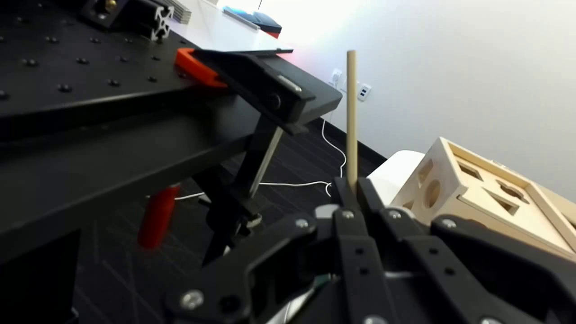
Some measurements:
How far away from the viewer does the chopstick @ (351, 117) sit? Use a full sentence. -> The distance from the camera to the chopstick @ (351, 117) is 6.3 inches.
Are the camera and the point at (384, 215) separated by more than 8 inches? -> No
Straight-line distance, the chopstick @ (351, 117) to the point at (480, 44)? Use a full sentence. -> The Euclidean distance from the chopstick @ (351, 117) to the point at (480, 44) measures 106.5 inches.
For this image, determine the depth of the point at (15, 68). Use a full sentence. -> The point at (15, 68) appears at a camera distance of 6.0 inches.
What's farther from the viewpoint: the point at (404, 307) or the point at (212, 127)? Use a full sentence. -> Depth comparison of the point at (404, 307) and the point at (212, 127): the farther is the point at (212, 127).
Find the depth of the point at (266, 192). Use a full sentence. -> From where the picture was taken, the point at (266, 192) is about 76.7 inches away.
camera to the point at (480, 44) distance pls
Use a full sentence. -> The picture puts the point at (480, 44) at a depth of 93.2 inches.
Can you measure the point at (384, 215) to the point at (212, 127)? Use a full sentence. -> Between the point at (384, 215) and the point at (212, 127), the distance is 4.9 inches.
